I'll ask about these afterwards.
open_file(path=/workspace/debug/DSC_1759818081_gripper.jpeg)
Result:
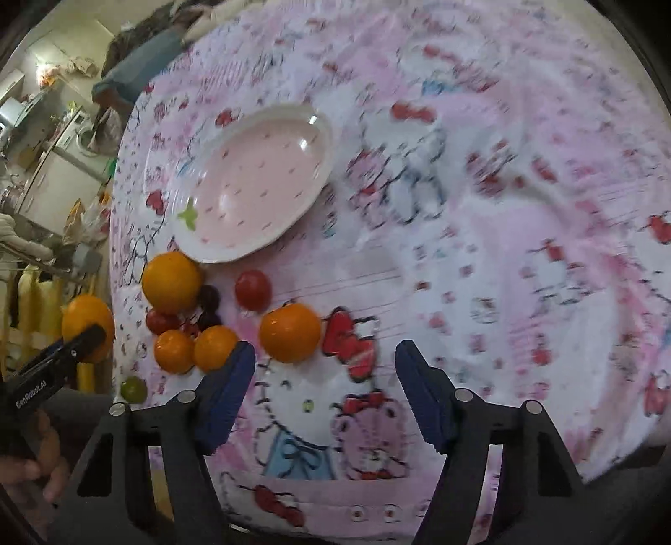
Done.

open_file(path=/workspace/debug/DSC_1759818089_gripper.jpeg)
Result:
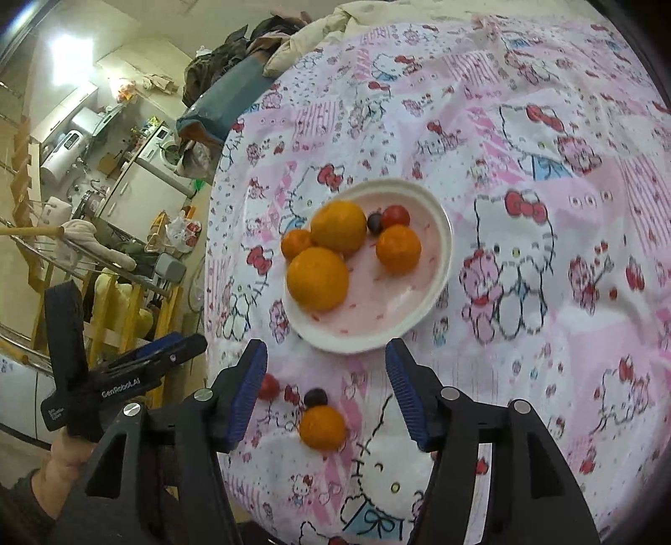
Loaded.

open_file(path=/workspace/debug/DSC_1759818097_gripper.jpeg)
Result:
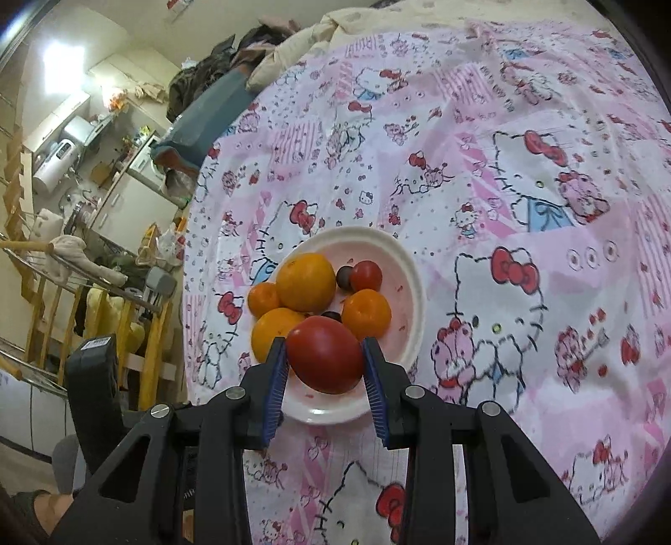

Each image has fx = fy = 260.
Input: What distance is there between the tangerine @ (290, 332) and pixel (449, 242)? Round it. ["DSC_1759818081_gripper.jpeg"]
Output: 12 centimetres
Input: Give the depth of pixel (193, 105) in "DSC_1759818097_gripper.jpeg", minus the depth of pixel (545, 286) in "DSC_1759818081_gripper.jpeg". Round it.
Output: 32 centimetres
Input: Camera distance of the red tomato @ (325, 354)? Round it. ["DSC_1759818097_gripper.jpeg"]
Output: 11 centimetres
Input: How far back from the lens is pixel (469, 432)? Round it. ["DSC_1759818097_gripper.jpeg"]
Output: 6 centimetres
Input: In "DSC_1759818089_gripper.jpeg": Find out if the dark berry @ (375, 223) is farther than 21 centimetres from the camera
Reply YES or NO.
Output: YES
